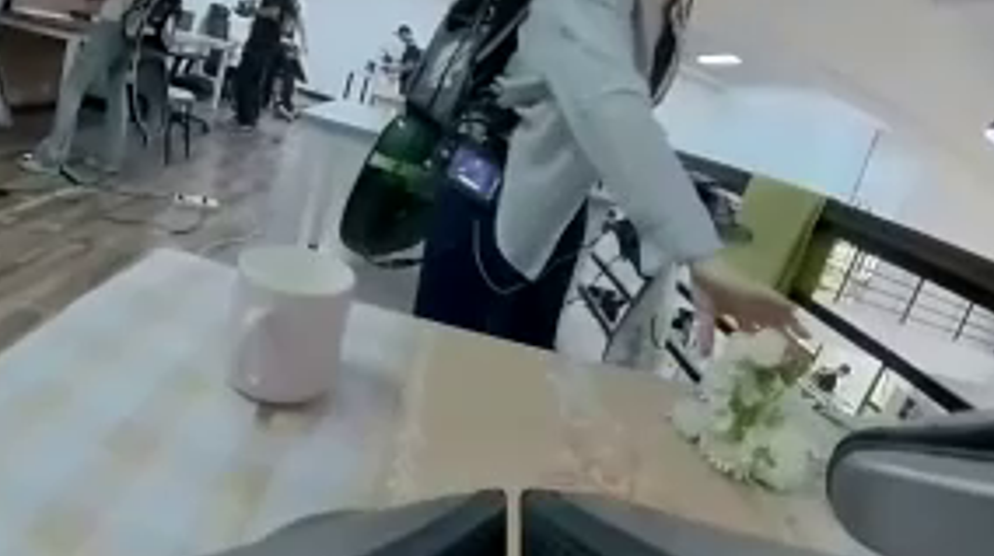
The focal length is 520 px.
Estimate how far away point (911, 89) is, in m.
4.162
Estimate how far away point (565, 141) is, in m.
0.798
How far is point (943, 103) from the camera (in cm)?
422.2
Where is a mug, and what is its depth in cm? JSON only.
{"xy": [295, 323], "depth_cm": 31.5}
